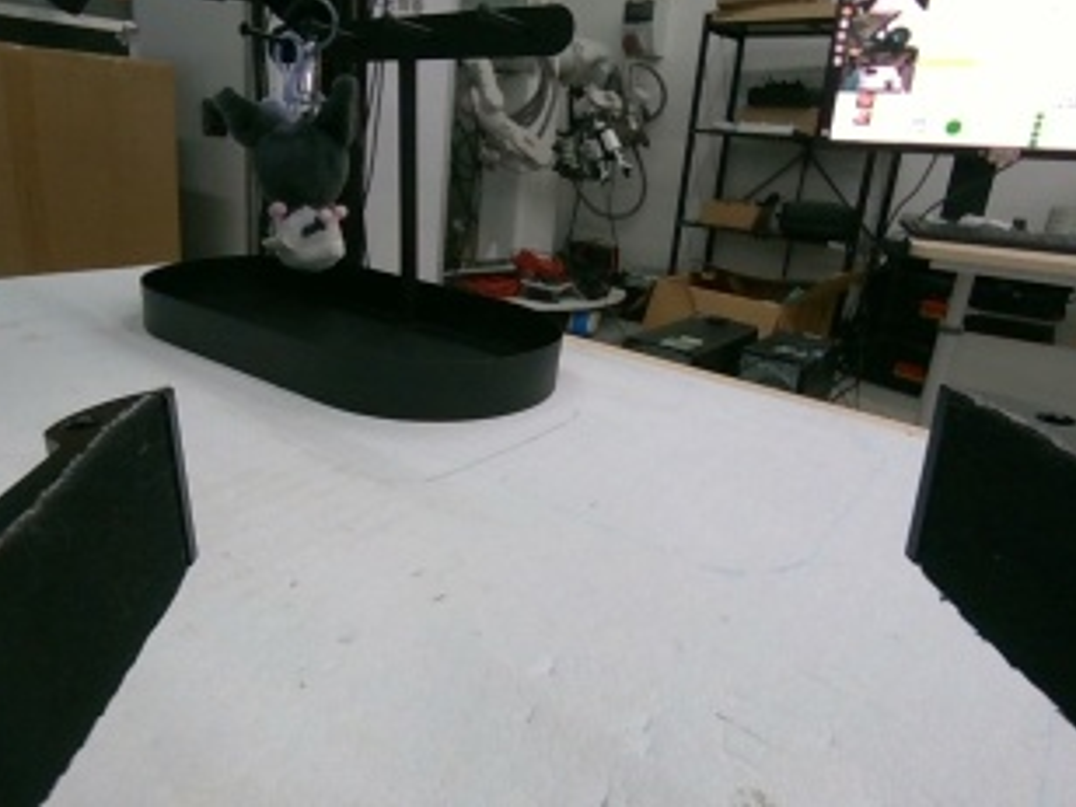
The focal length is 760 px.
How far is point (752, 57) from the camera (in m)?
3.076
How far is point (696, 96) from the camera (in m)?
3.019
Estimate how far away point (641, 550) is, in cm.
26.5
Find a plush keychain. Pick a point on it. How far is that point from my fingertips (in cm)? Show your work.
Where the fingertips would meet: pixel (527, 445), depth ≈ 11.2 cm
Plush keychain: pixel (302, 144), depth ≈ 50.5 cm
Ahead = object depth - fingertip depth = 50.5 - 11.2 = 39.3 cm
Right of the fingertips ≈ -11.8 cm
Down from the fingertips ≈ -17.1 cm
Straight-line distance = √(ahead² + right² + down²) = √(39.3² + (-11.8)² + (-17.1)²) = 44.5 cm
